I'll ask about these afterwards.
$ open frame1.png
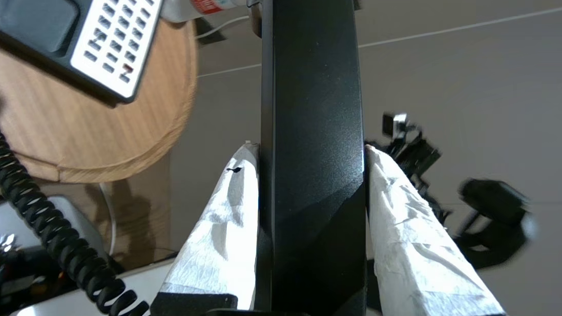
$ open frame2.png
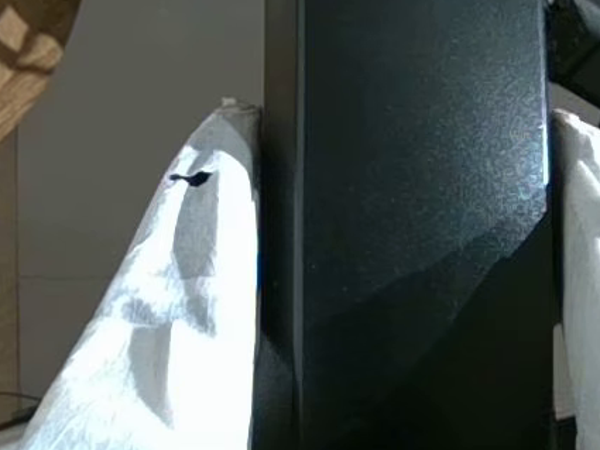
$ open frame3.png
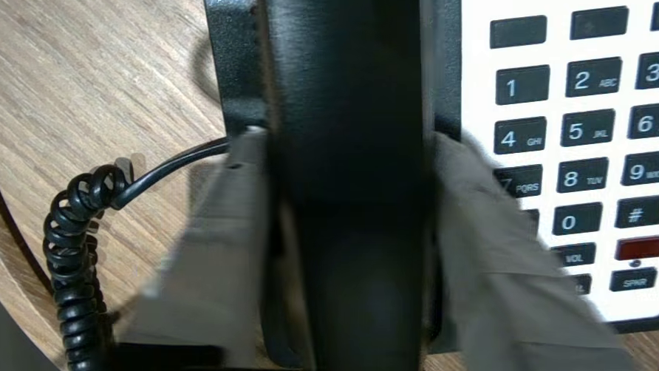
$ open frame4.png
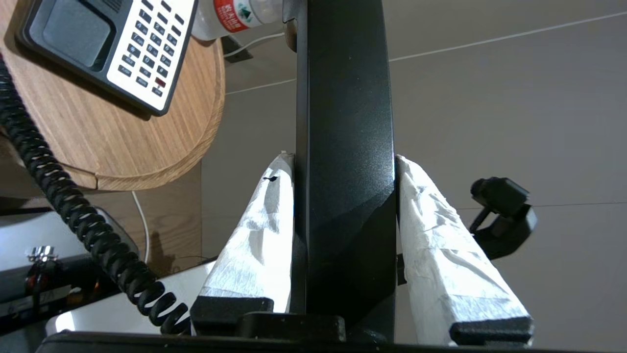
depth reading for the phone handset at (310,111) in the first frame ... 104 mm.
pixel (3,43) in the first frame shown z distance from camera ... 293 mm.
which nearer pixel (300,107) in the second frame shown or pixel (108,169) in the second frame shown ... Pixel (300,107) in the second frame shown.
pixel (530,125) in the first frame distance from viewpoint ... 887 mm.
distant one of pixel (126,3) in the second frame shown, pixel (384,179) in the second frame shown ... Pixel (126,3) in the second frame shown.
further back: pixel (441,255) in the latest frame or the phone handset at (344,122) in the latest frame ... The phone handset at (344,122) in the latest frame.
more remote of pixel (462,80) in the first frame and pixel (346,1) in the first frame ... Pixel (462,80) in the first frame.
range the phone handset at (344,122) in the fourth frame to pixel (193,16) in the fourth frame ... 451 mm.
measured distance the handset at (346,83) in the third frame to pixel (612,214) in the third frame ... 128 mm.
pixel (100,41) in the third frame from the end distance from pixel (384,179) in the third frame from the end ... 1256 mm.
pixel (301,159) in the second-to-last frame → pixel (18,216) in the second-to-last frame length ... 168 mm.
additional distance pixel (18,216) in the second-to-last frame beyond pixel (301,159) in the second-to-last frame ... 107 mm.
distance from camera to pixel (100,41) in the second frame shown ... 1296 mm.
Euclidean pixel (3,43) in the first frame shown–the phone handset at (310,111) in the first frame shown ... 324 mm.
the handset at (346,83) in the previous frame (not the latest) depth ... 88 mm.
